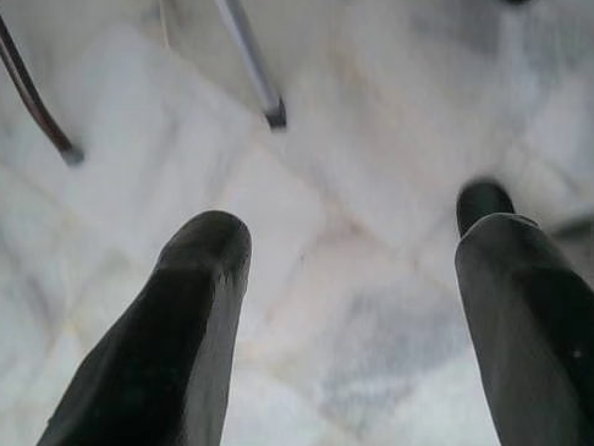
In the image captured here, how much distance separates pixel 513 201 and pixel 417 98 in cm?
17.4

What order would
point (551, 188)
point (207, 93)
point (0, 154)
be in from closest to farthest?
point (551, 188)
point (207, 93)
point (0, 154)

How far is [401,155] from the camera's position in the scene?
1.997 feet

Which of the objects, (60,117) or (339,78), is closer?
(339,78)

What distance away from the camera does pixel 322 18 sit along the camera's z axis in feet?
2.003

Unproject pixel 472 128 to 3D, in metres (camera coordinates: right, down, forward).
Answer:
(0.215, -0.115, 0.587)

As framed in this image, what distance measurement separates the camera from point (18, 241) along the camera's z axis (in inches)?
29.73

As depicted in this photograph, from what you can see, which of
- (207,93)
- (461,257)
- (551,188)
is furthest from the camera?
(207,93)

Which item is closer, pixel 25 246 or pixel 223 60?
pixel 223 60

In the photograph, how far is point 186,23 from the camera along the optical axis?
648 mm

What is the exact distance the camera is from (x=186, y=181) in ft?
2.210

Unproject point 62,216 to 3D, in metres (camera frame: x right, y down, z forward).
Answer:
(-0.343, -0.009, 0.727)

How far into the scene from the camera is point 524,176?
580 millimetres

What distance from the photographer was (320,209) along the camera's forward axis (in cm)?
63.9

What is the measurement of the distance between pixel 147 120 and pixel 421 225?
1.296 ft

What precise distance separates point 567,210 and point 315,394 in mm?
404

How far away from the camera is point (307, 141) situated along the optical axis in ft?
2.073

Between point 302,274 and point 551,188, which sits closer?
point 551,188

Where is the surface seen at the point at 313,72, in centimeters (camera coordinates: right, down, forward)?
(2.1, -19.2, 62.1)

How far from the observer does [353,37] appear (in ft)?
1.985

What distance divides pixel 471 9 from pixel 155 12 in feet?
1.336

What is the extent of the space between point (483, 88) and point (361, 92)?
0.148 meters

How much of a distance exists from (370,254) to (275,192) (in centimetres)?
15.0
